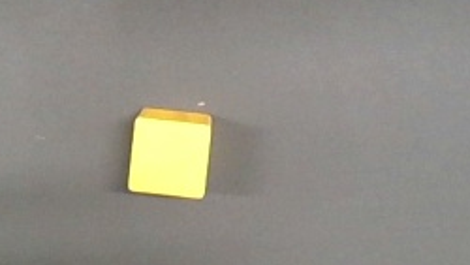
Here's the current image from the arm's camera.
**Not the length, the width: how wide is the yellow block at pixel (170, 149)? I need it in millimeters. Roughly is fine.**
50

**Checking: how far is the yellow block at pixel (170, 149) from my camera right now? I need it in millimeters. Roughly is fine.**
478

